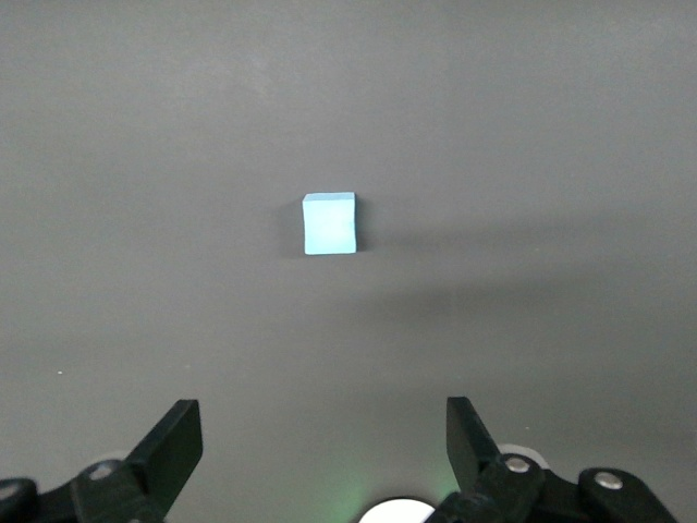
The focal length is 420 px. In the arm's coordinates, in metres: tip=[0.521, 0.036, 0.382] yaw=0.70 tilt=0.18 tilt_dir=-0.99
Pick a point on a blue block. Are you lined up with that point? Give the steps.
Blue block: at (328, 211)
Where the gripper would land: (348, 244)
Offset right in the picture ≈ -0.022 m
Offset up in the picture ≈ 0.036 m
Picture right, in the arm's axes = (cos(yaw), sin(yaw)) = (cos(0.70), sin(0.70)) = (0.765, 0.644)
Picture up, in the arm's axes = (-sin(yaw), cos(yaw)) = (-0.644, 0.765)
Move = offset right · picture right + offset up · picture up = -0.022 · (0.765, 0.644) + 0.036 · (-0.644, 0.765) = (-0.040, 0.013) m
Target = tip + move = (0.521, 0.036) + (-0.040, 0.013) = (0.481, 0.049) m
Distance to move = √((-0.040)² + 0.013²) = 0.042 m
Lined up (within 0.02 m)? 0.042 ≥ 0.02, so no
